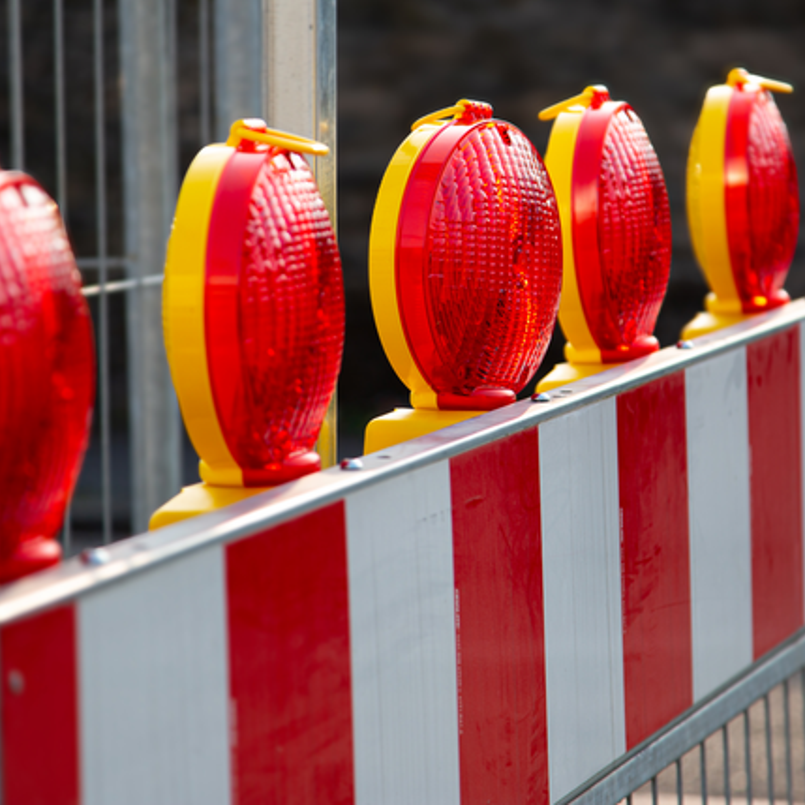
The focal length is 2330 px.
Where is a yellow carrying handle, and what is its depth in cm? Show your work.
Position in the image: (273, 137)
Edges: (231, 128), (327, 151)
Size in pixels = √((327 - 231)² + (151 - 128)²) = 99 px
True size ≈ 5.5 cm
Distance = focal length · true size / size in pixels = 2330 · 5.5 / 99 = 129.4 cm
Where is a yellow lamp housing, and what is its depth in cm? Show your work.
Position in the image: (252, 314)
Edges: (241, 498), (259, 122)
Size in pixels = √((259 - 241)² + (498 - 122)²) = 376 px
True size ≈ 20.5 cm
Distance = focal length · true size / size in pixels = 2330 · 20.5 / 376 = 127.0 cm
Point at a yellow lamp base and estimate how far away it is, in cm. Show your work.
Position in the image: (410, 426)
Edges: (364, 438), (483, 411)
Size in pixels = √((483 - 364)² + (438 - 411)²) = 122 px
True size ≈ 7.4 cm
Distance = focal length · true size / size in pixels = 2330 · 7.4 / 122 = 141.3 cm
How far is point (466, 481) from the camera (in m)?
1.33
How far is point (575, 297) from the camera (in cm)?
160.7
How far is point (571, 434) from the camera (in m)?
1.44
